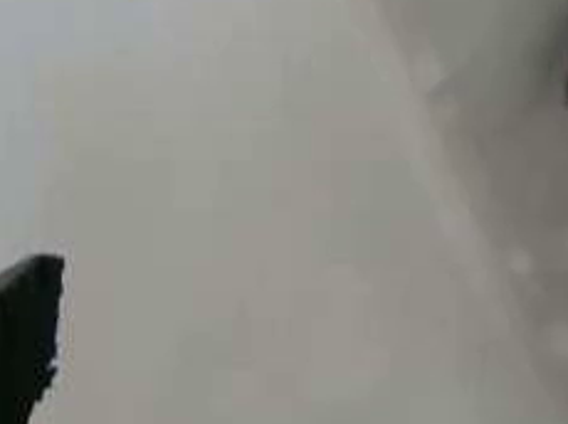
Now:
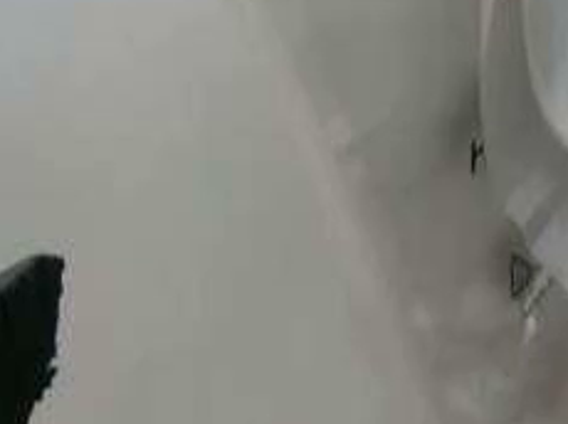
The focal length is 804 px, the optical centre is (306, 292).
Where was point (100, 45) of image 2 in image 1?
[176, 5]
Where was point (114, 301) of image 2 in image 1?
[201, 271]
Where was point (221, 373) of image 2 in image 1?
[311, 337]
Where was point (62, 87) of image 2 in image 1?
[140, 52]
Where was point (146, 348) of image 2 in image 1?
[235, 317]
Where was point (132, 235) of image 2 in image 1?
[216, 200]
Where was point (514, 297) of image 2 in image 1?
out of view
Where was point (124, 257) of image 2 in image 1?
[209, 224]
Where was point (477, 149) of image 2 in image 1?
out of view
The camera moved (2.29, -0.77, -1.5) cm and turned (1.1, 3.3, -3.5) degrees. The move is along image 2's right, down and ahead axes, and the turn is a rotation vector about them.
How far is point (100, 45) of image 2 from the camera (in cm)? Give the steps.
Same point in image 1: (176, 5)
Lens distortion: small, but non-square pixels can throw off triangulation
Estimated depth ≈ 37.0 cm
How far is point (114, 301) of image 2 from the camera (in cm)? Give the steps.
Same point in image 1: (201, 271)
Lens distortion: small
With the camera's turn undone = (201, 271) rotated by (-1.1, -3.3, 3.5) degrees = (155, 278)
Shift in x = 155 - 114 = 41 px
Pixels from centre = 155 - 306 = -151 px
Depth = (focal length * move right - pixels from centre * move ahead) / shift = (804 * 2.29 - (-151) * (-1.5)) / 41 = (1841.16 - 226.5) / 41 = 1614.66 / 41 = 39.4 cm
